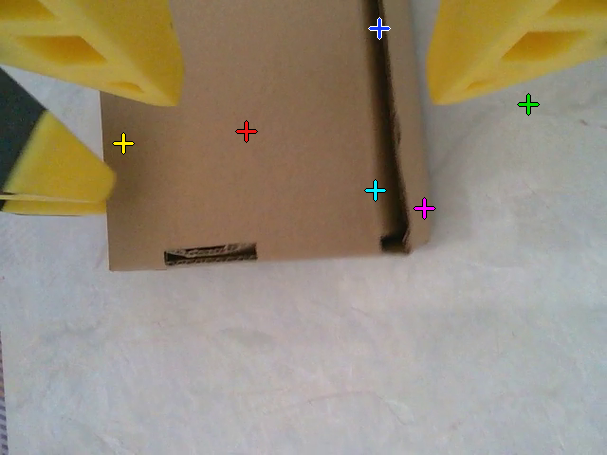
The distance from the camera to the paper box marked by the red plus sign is 6.0 in.
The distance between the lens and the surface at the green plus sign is 5.5 in.
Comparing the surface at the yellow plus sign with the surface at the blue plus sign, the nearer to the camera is the surface at the blue plus sign.
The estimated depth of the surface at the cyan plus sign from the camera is 5.0 in.
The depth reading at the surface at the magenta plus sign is 6.1 in.
